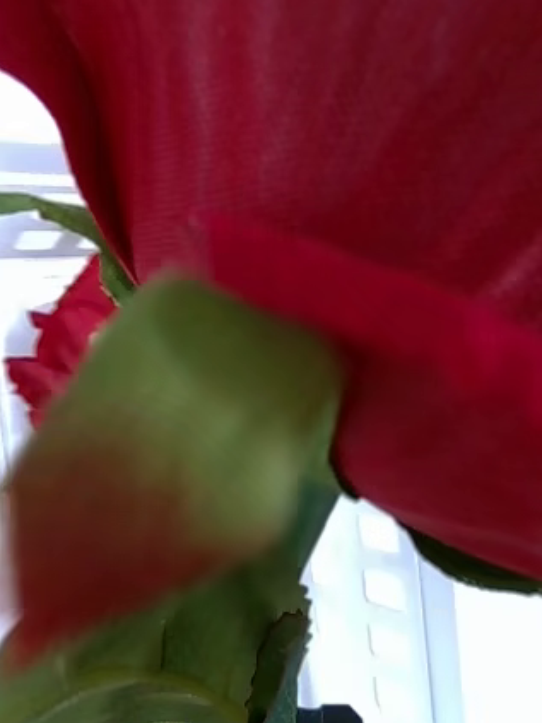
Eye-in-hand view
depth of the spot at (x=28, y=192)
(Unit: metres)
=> It's roughly 0.21 metres from the lens.
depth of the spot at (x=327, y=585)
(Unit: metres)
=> It's roughly 0.31 metres from the lens.
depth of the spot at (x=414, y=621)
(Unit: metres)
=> It's roughly 0.28 metres from the lens.
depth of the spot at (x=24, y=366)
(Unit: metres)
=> It's roughly 0.26 metres from the lens.
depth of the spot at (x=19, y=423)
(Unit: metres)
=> It's roughly 0.27 metres from the lens.
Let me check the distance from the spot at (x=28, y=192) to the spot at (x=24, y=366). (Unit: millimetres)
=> The distance is about 78 millimetres.
